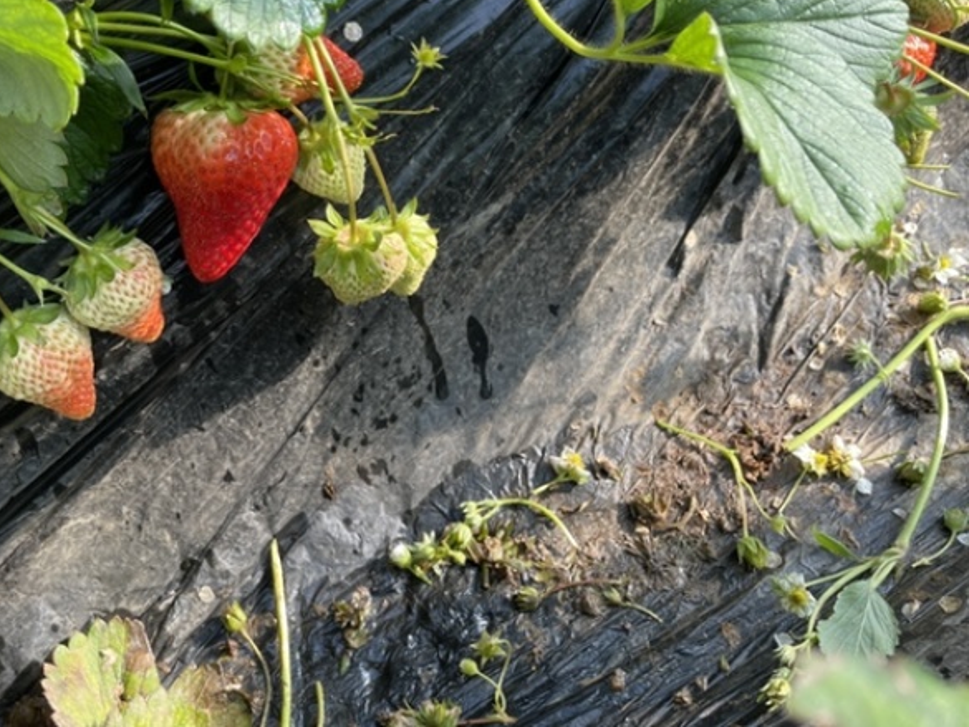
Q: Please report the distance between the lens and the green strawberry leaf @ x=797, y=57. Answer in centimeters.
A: 40.2 centimeters
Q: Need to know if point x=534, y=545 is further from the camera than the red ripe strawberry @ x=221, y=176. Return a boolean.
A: true
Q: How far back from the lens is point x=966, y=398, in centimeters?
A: 57.0 centimeters
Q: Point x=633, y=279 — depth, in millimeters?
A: 546 millimeters
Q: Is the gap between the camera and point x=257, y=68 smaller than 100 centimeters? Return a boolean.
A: true
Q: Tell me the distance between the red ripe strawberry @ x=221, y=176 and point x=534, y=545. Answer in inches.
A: 6.3 inches
